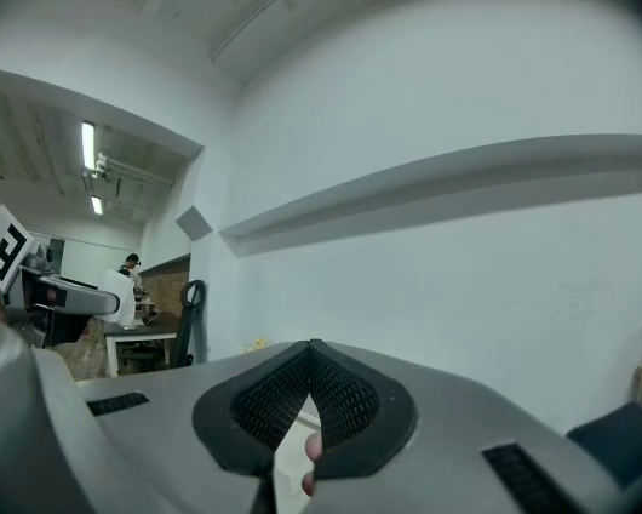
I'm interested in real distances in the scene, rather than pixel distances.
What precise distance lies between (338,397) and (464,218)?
2.163 ft

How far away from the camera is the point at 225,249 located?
1079 mm

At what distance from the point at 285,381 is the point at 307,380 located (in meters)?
0.022

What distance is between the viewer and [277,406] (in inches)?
3.01

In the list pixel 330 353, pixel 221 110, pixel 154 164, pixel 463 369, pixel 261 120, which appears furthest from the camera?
pixel 154 164

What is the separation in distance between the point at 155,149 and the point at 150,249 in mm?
1858

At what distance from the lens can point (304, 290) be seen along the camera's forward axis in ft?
2.680

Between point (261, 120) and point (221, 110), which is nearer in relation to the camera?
point (261, 120)

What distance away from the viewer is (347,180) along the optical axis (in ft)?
1.905

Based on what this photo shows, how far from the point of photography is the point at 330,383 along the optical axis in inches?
3.41

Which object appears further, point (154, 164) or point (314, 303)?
point (154, 164)

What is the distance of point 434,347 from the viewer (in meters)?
0.512

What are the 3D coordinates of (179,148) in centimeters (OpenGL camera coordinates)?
(-103.8, 80.5, -101.2)

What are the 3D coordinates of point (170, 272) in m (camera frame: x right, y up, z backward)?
(-2.081, -0.224, -2.076)

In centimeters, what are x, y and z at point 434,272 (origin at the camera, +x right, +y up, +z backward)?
(36.9, -5.1, -55.0)

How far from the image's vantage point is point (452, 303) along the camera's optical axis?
505 mm

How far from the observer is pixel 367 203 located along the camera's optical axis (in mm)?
706

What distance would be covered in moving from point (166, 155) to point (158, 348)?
321.1 cm

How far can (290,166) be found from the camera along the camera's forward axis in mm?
743

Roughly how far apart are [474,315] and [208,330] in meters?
1.230

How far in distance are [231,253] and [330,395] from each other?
117.8cm

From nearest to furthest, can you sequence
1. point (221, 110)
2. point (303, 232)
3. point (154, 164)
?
point (303, 232)
point (221, 110)
point (154, 164)

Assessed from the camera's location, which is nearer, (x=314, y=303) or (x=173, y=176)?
(x=314, y=303)
